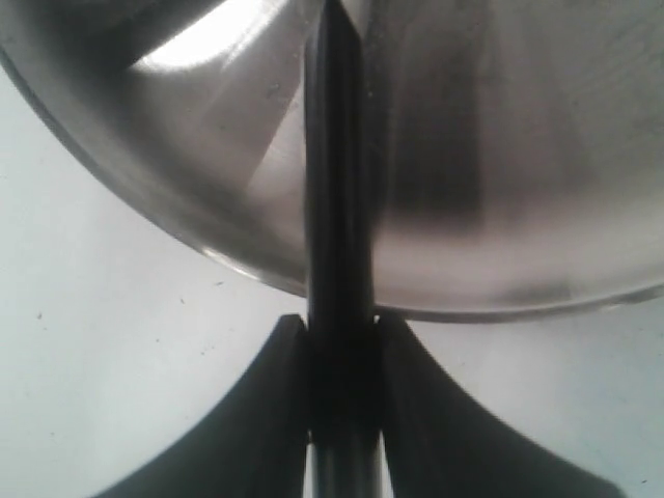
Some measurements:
What distance is there between the spot at pixel [577, 356] and the spot at pixel [514, 377], in millimeters? Answer: ~18 mm
What distance is there between the spot at pixel [145, 25] and the spot at pixel [303, 31], in millimeters? Answer: ~40 mm
What distance is there between the spot at pixel [166, 88] and the spot at pixel [569, 109], in millimeters? Answer: ~103 mm
Taking the spot at pixel [303, 31] as the closer one, how much farther is the spot at pixel [514, 377], in millimeters? Answer: ~23 mm
Is the spot at pixel [166, 88] nearer than 200 mm to the camera or not? Answer: yes
